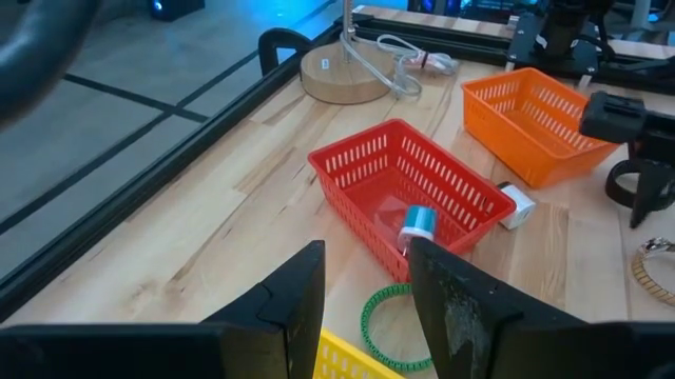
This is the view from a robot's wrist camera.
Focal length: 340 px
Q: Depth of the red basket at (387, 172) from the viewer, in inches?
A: 15.0 in.
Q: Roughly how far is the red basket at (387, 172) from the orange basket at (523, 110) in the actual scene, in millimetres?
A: 219 mm.
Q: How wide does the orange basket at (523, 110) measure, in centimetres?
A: 15.5 cm.
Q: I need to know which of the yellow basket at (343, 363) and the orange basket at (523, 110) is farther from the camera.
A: The orange basket.
